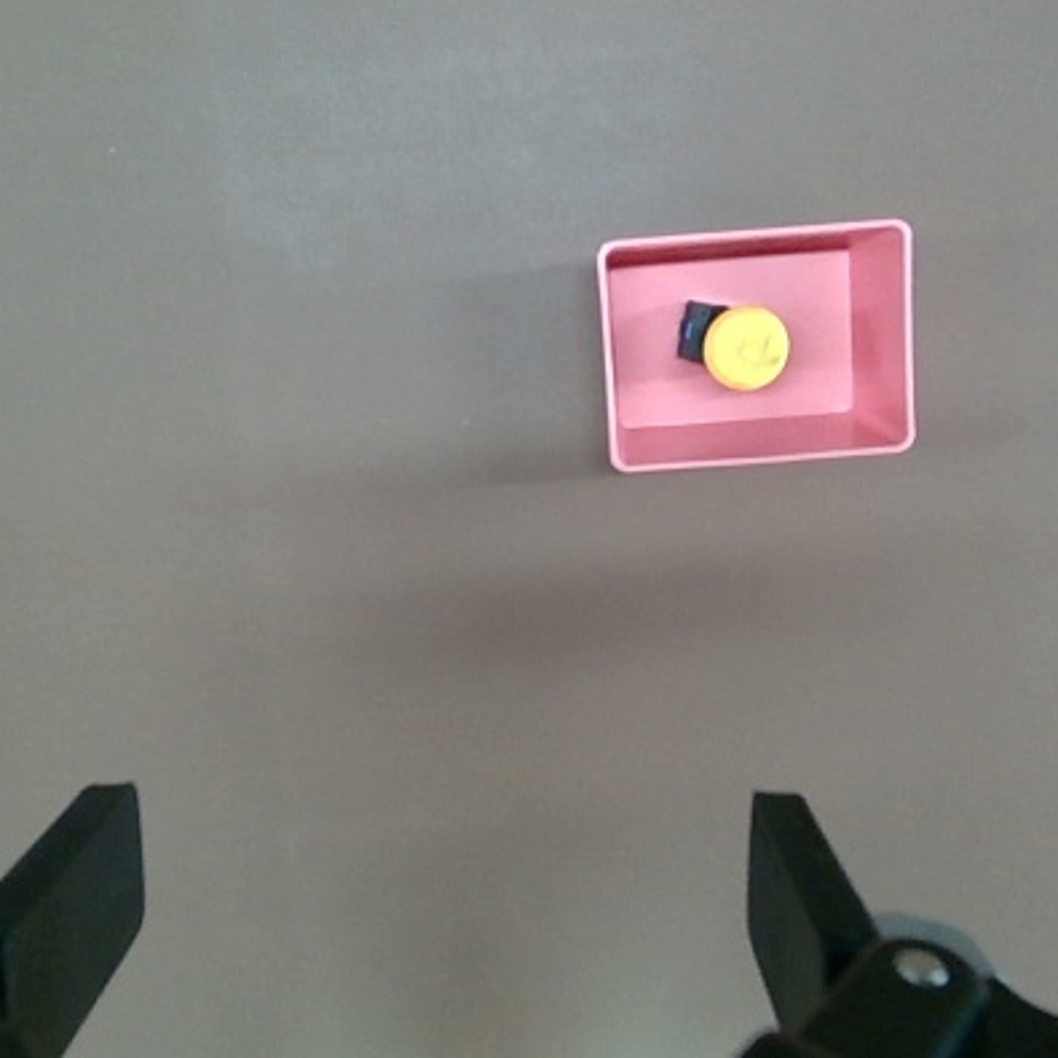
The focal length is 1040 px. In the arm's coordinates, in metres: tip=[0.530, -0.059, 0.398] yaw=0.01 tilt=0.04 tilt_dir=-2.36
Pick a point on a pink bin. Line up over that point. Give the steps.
Pink bin: at (834, 282)
Going straight down, the gripper lands at: (517, 444)
Gap right in the image ≈ 0.168 m
Gap up in the image ≈ 0.085 m
Image right, in the arm's axes = (cos(yaw), sin(yaw)) = (cos(0.01), sin(0.01)) = (1.000, 0.010)
Image up, in the arm's axes = (-sin(yaw), cos(yaw)) = (-0.010, 1.000)
Move = gap right × image right + gap up × image up = 0.168 × (1.000, 0.010) + 0.085 × (-0.010, 1.000) = (0.167, 0.087) m
Goal = tip + move = (0.530, -0.059) + (0.167, 0.087) = (0.697, 0.028) m
Length of the move = √(0.167² + 0.087²) = 0.188 m
Lined up before moving (within 0.02 m)? 0.188 ≥ 0.02, so no
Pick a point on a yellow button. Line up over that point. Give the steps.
Yellow button: at (745, 349)
Going straight down, the gripper lands at: (517, 444)
Gap right in the image ≈ 0.107 m
Gap up in the image ≈ 0.056 m
Image right, in the arm's axes = (cos(yaw), sin(yaw)) = (cos(0.01), sin(0.01)) = (1.000, 0.010)
Image up, in the arm's axes = (-sin(yaw), cos(yaw)) = (-0.010, 1.000)
Move = gap right × image right + gap up × image up = 0.107 × (1.000, 0.010) + 0.056 × (-0.010, 1.000) = (0.106, 0.057) m
Goal = tip + move = (0.530, -0.059) + (0.106, 0.057) = (0.636, -0.002) m
Length of the move = √(0.106² + 0.057²) = 0.120 m
Lined up before moving (within 0.02 m)? 0.120 ≥ 0.02, so no
